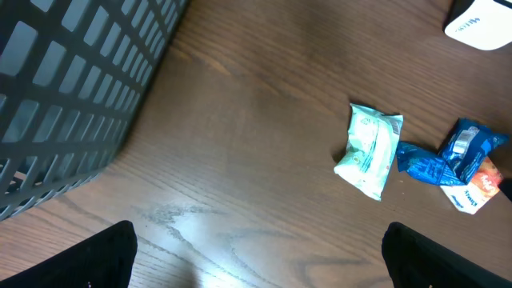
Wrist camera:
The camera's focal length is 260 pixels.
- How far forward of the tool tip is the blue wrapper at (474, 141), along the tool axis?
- 0.252 meters.
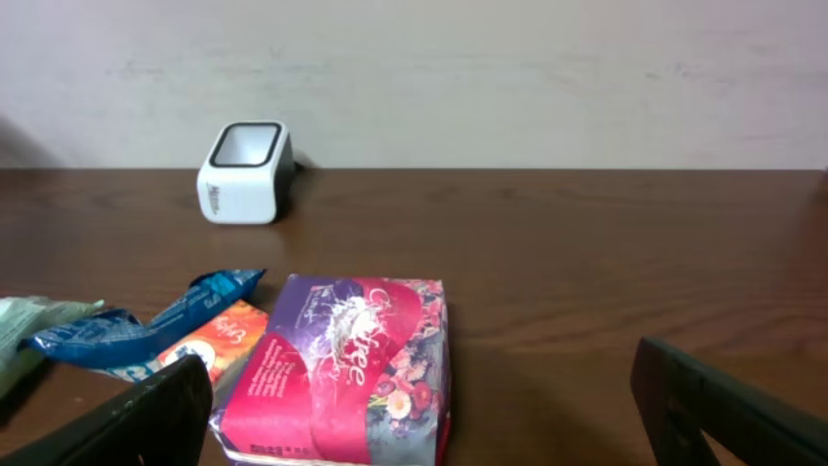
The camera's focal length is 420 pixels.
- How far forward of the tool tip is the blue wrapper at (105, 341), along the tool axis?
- 0.145 meters.
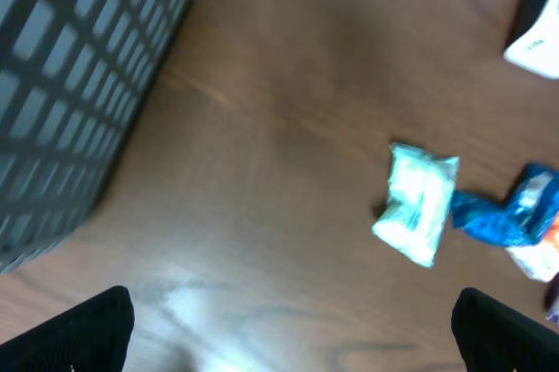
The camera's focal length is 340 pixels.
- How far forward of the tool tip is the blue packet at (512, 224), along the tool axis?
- 0.232 meters.
